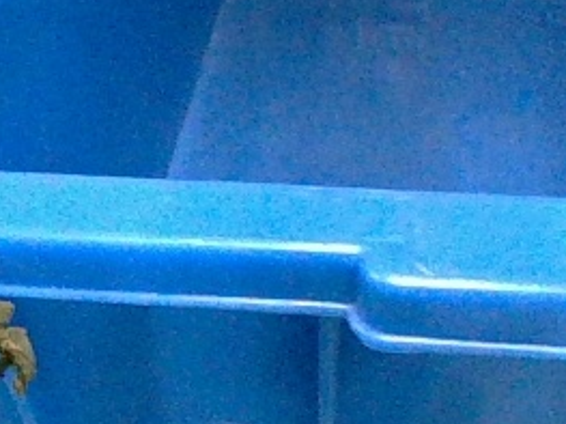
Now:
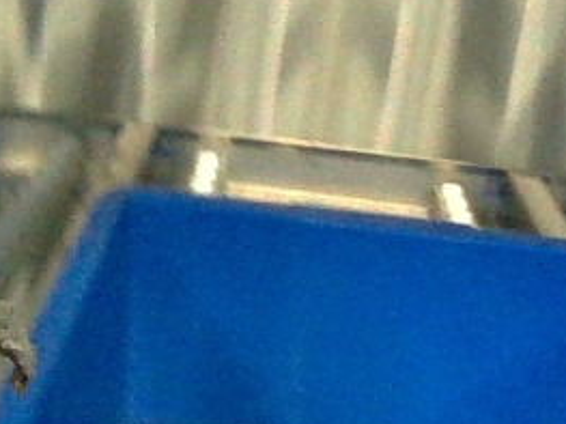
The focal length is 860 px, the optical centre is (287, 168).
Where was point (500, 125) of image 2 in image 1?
out of view
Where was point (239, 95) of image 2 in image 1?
out of view
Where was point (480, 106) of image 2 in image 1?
out of view
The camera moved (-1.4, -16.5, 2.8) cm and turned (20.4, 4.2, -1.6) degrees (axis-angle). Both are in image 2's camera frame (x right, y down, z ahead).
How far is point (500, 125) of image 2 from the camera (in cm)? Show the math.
Match in image 1: out of view, so can't triangulate
Depth by eye ≈ 98.6 cm
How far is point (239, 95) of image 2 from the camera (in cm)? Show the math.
Match in image 1: out of view, so can't triangulate
Depth by eye ≈ 99.1 cm
